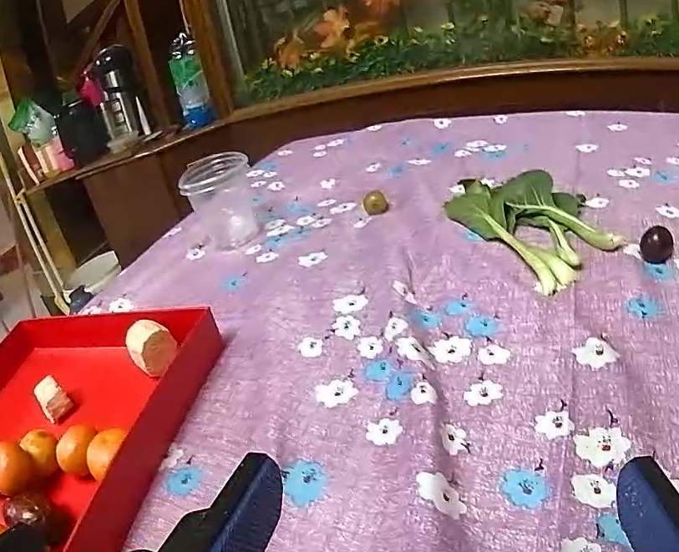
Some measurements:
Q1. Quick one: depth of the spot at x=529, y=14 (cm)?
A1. 118.2 centimetres

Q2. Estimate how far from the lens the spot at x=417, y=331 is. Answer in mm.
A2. 316 millimetres

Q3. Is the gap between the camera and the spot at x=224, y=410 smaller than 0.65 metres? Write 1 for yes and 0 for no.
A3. 1

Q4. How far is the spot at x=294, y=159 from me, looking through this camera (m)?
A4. 0.739 metres

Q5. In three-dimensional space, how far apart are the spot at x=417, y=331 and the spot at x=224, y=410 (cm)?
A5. 13.1 centimetres

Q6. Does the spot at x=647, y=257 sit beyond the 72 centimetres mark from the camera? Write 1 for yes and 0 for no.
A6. 0

